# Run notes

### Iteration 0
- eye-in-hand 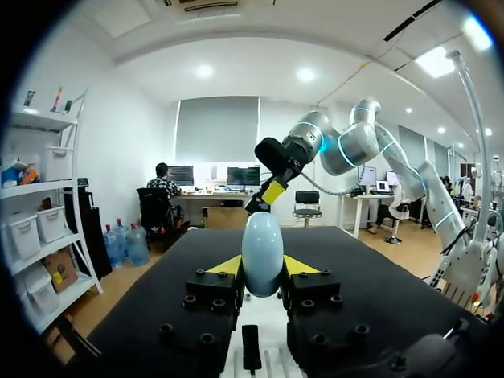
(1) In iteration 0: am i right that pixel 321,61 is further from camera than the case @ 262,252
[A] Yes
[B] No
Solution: A
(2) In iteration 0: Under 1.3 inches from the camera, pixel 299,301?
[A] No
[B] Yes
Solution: A

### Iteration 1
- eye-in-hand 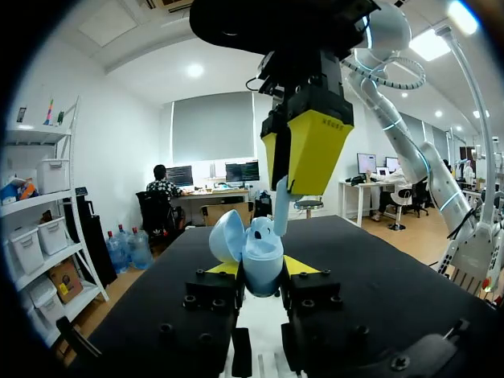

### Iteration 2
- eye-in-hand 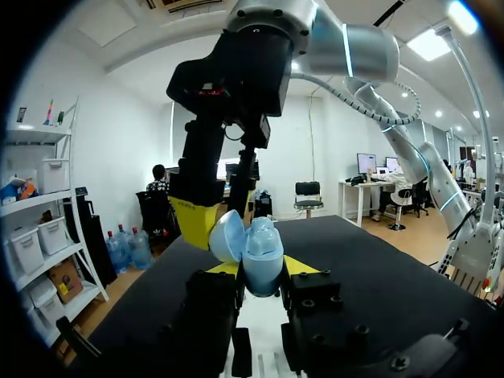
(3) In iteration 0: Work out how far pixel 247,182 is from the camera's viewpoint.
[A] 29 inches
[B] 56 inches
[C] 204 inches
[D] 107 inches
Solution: D
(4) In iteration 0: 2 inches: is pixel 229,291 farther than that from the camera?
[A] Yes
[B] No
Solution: A
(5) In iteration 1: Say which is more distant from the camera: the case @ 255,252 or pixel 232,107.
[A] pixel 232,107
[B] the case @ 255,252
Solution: A
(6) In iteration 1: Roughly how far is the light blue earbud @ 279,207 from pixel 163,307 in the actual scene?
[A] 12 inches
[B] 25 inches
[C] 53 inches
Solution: A
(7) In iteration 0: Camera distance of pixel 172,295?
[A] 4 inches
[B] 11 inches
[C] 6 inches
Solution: B
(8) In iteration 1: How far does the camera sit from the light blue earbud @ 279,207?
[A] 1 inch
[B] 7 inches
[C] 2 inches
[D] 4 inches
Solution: D
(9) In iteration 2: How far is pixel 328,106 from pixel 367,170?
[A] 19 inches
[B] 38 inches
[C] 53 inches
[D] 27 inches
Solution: C
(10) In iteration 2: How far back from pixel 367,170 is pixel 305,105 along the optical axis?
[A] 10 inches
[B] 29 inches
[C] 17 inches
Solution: C
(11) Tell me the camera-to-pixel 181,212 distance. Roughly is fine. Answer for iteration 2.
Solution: 4 inches
